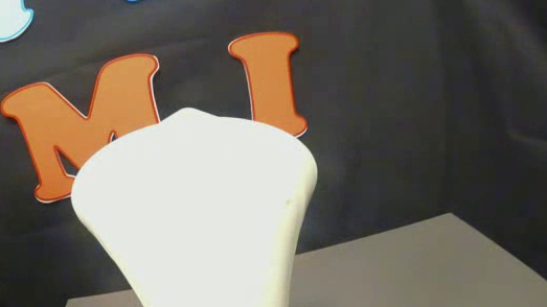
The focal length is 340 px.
<question>Looking at this photo, is the spot at pixel 352,63 farther from the camera than the spot at pixel 60,238? Return a boolean.</question>
<answer>true</answer>
<question>Work out how far the white garment steamer at 211,251 is from the camera's viewpoint. [cm] Number only.</question>
<answer>10.5</answer>
<question>Can you tell me whether the spot at pixel 111,61 or the spot at pixel 427,263 is closer to the camera?</question>
<answer>spot at pixel 427,263</answer>
<question>From this vantage point, how far off is the spot at pixel 42,99, in cm? Number only.</question>
<answer>65.5</answer>
<question>How far do you reckon the spot at pixel 60,238 is from the white garment steamer at 211,251, in cm? Number only.</question>
<answer>84.7</answer>
<question>Does the camera see the spot at pixel 475,254 at a greater distance than the spot at pixel 440,198? Return a boolean.</question>
<answer>false</answer>
<question>Using depth, how far is the spot at pixel 440,198 from the spot at pixel 475,254, in cm? Number only.</question>
<answer>90.4</answer>
